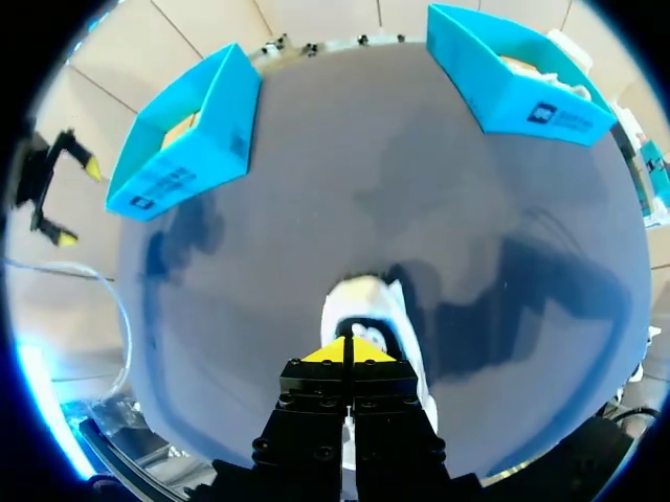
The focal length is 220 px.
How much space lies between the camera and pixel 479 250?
0.26 m

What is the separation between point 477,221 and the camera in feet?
0.86

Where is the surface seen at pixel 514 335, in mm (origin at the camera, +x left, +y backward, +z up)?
(-233, -233, -110)

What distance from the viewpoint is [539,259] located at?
23.9 centimetres

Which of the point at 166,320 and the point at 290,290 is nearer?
the point at 290,290

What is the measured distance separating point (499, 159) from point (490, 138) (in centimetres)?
4.3

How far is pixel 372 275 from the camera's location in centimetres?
27.8

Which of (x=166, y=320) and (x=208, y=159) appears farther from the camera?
(x=166, y=320)

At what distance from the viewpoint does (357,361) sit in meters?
0.09

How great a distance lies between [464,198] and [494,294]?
13.9cm

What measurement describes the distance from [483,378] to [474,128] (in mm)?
390

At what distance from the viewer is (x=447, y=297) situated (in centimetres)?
25.8

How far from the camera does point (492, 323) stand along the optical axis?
0.24 metres

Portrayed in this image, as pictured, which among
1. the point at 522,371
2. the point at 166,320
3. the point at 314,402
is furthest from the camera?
the point at 166,320

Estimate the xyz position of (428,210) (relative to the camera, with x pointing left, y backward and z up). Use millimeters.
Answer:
(-105, -276, 62)

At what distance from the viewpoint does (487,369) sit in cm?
23.4

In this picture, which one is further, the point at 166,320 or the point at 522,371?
the point at 166,320

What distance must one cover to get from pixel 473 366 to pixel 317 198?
1.058ft

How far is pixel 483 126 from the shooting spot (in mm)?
270

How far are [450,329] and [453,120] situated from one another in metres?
0.33

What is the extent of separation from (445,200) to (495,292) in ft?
0.47

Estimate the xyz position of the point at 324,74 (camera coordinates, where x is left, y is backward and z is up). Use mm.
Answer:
(54, -344, 385)

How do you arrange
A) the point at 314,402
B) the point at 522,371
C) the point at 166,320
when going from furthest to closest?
the point at 166,320
the point at 522,371
the point at 314,402
